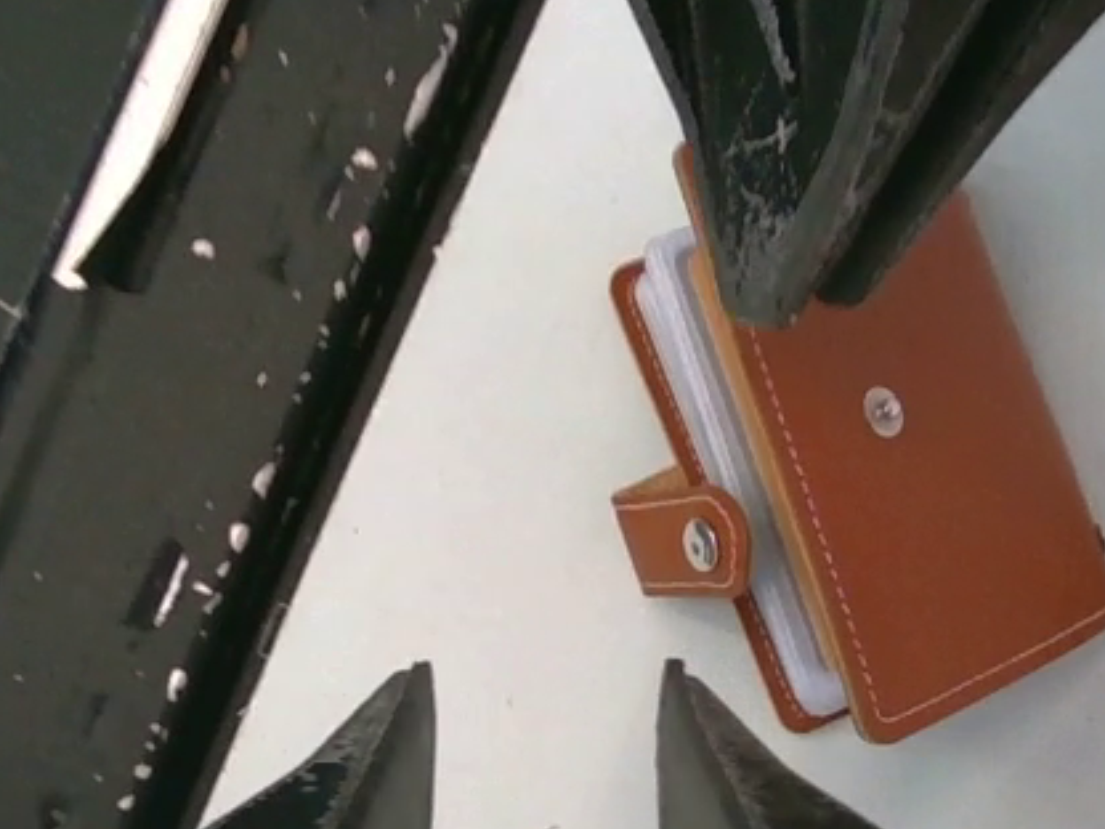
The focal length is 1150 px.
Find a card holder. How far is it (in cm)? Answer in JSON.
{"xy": [931, 514], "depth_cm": 19.9}
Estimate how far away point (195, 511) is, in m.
0.24
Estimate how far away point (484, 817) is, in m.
0.24
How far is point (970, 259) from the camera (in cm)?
21.5
